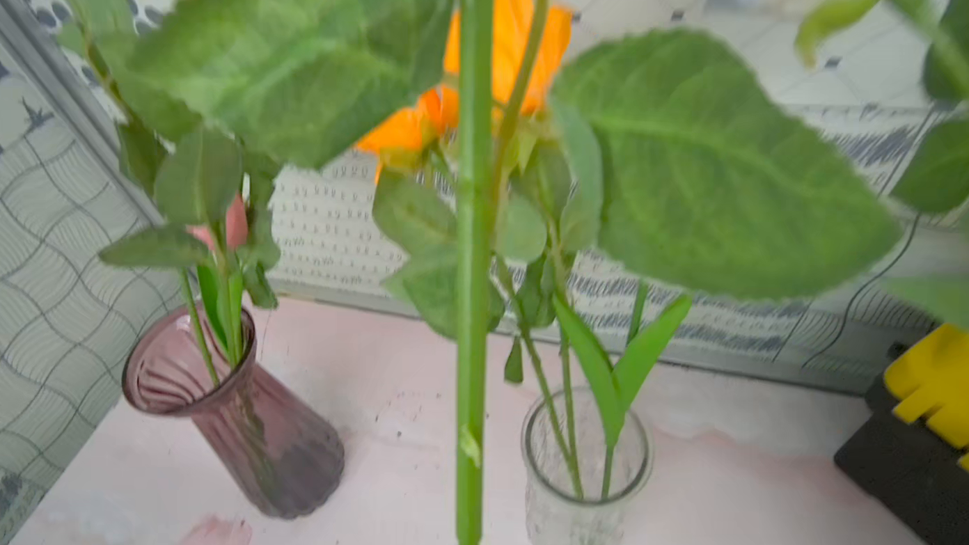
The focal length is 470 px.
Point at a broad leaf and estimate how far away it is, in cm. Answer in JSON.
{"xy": [741, 212], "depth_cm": 6.2}
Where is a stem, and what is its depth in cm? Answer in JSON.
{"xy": [476, 191], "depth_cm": 7.2}
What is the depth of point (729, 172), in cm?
6.2
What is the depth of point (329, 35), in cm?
6.5
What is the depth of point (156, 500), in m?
0.52
